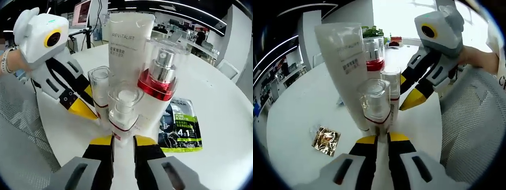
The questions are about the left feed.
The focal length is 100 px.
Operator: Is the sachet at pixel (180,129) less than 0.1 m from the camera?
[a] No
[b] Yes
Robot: a
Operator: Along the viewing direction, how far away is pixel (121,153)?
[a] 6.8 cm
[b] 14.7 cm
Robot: b
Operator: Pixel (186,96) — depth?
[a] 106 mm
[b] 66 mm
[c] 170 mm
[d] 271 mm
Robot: d
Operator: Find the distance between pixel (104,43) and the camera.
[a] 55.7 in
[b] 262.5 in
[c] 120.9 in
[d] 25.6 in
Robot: c
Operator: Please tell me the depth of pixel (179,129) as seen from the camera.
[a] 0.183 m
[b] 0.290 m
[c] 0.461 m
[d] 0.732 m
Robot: a
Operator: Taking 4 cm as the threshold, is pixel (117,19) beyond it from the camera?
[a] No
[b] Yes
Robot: b
